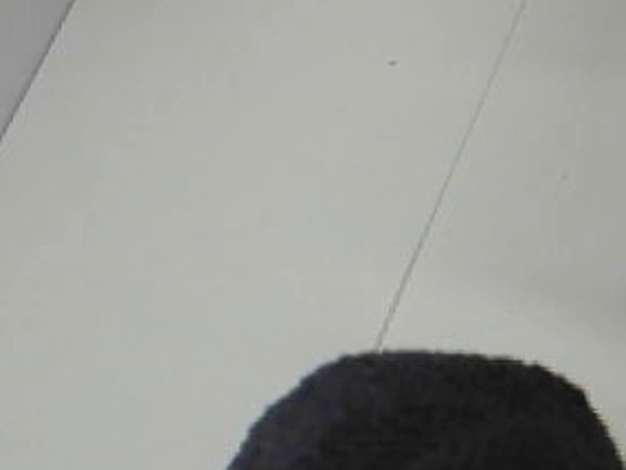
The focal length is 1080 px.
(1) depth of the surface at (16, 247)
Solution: Looks like 1058 mm.
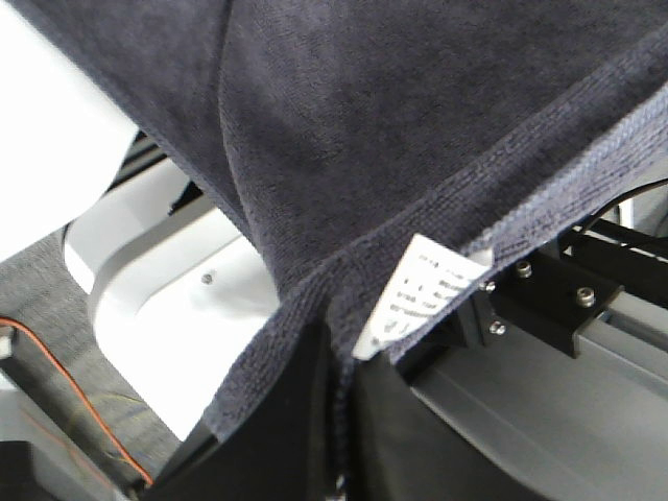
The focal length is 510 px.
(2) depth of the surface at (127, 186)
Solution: Looks like 590 mm.
